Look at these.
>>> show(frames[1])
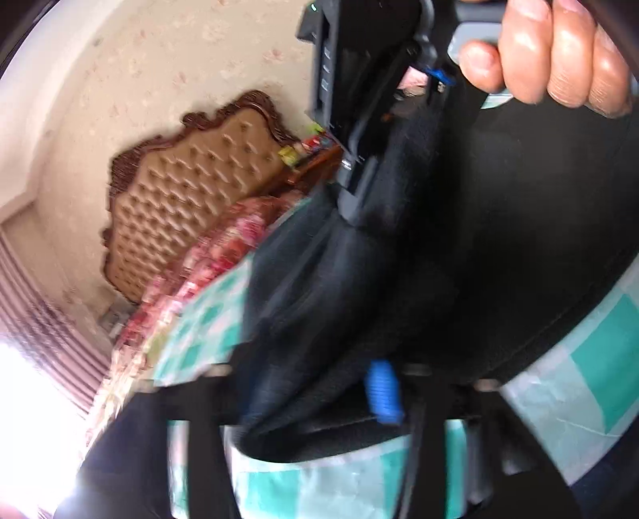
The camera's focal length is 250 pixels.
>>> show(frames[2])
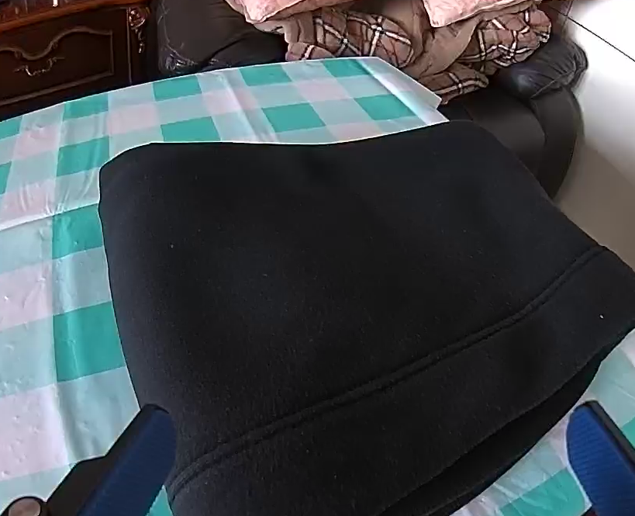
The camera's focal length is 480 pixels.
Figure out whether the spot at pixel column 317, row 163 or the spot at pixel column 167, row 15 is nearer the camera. spot at pixel column 317, row 163
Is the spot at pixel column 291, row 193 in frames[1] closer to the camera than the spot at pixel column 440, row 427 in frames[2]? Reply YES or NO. NO
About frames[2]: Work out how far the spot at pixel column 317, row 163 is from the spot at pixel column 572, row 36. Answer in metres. 0.97
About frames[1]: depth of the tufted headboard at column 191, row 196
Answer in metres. 1.44
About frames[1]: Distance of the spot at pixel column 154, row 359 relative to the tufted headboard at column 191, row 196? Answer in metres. 1.20
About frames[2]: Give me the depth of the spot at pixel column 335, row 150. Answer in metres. 0.35
